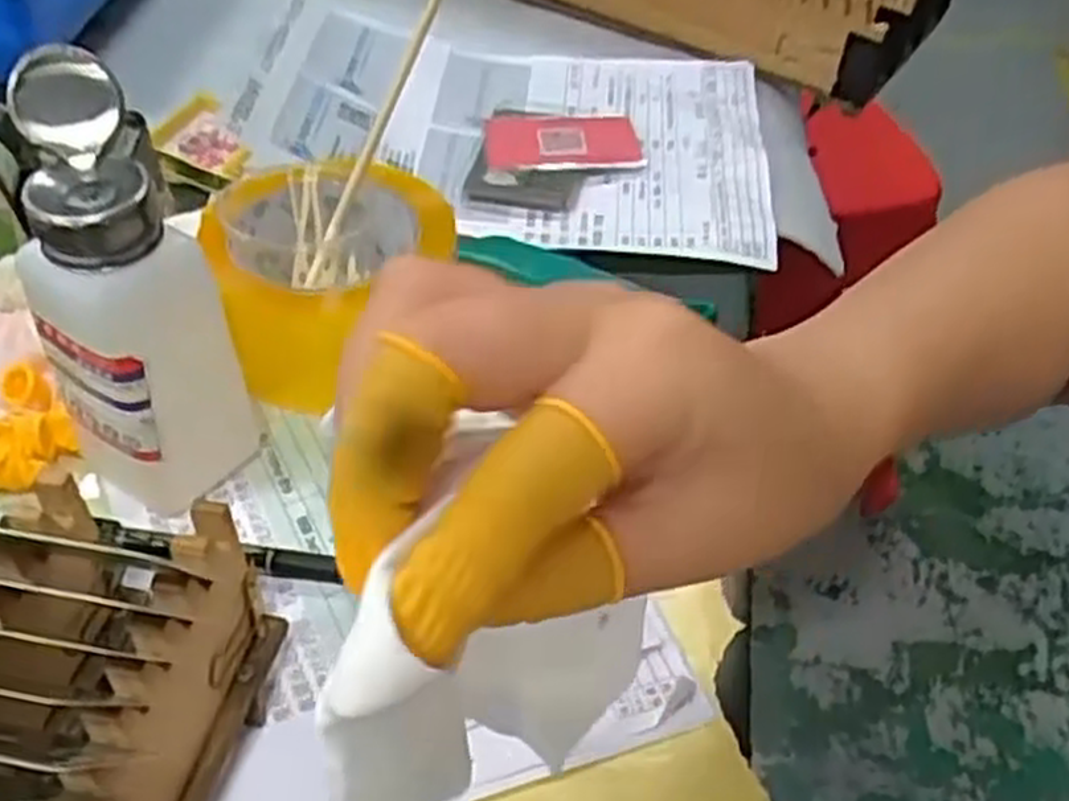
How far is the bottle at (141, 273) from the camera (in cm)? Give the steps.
Endpoints: (26, 54), (201, 501)
Real span ≈ 17.0 cm
Span in pixels = √((201 − 26)² + (501 − 54)²) = 480 px
Focal length ≈ 1030 px
Distance = focal length × real span / span in pixels = 1030 × 17.0 / 480 = 36.5 cm
